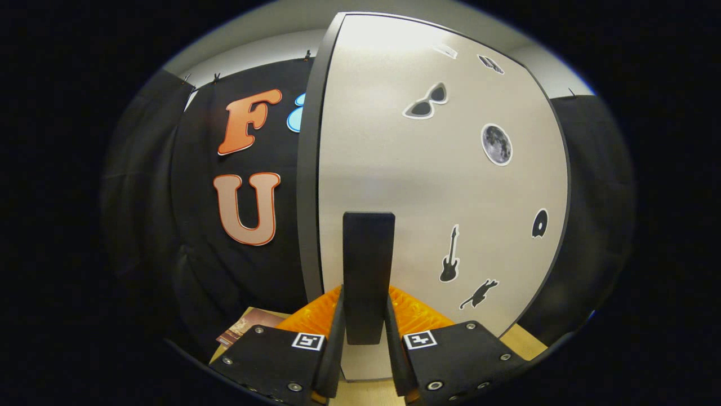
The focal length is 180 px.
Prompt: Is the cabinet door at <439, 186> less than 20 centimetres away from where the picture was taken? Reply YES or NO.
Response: YES

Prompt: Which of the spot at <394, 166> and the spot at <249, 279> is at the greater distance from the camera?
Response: the spot at <249, 279>

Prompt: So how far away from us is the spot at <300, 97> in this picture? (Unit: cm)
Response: 57.1 centimetres

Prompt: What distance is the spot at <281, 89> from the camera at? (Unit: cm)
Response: 56.4 centimetres

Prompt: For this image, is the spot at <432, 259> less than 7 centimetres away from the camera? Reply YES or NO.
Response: NO

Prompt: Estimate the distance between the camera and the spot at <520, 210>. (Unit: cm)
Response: 14.5 centimetres

